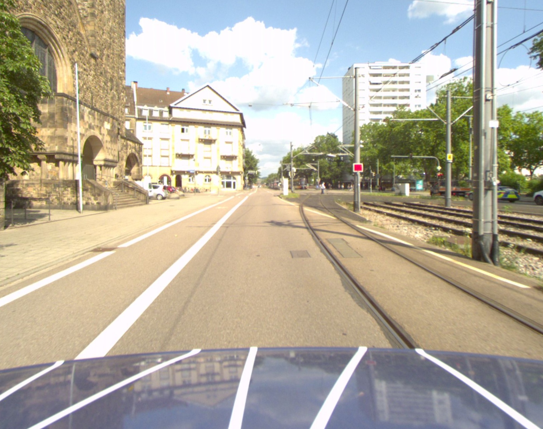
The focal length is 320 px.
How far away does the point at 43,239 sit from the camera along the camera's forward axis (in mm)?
9658

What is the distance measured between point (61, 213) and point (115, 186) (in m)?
7.52

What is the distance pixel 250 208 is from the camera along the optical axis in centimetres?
2135

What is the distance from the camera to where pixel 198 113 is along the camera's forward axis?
69216mm

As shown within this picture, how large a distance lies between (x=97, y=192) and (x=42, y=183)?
3249mm

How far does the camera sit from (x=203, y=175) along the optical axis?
70.8m

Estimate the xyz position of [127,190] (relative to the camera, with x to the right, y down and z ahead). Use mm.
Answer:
(-11363, -1903, 24530)

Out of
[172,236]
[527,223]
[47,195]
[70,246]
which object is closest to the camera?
[70,246]

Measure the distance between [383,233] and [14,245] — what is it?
10929 millimetres

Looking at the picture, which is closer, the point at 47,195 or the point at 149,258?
the point at 149,258

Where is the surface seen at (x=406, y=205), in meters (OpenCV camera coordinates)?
(10.03, -0.77, 24.92)

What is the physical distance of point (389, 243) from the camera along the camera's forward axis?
8.92 meters

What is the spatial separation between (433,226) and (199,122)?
209 ft

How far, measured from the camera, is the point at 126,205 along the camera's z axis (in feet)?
70.3

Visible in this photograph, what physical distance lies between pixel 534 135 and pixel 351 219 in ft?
259

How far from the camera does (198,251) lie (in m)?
8.05

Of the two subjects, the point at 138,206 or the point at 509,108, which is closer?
the point at 138,206

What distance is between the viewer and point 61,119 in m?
17.6

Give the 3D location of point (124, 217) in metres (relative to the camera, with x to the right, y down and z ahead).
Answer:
(-7.32, 0.15, 15.67)

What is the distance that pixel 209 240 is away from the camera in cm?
964

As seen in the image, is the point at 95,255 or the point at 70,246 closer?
the point at 95,255

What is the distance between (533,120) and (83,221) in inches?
3616

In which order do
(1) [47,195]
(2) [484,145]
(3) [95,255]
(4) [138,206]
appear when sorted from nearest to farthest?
(2) [484,145] < (3) [95,255] < (1) [47,195] < (4) [138,206]
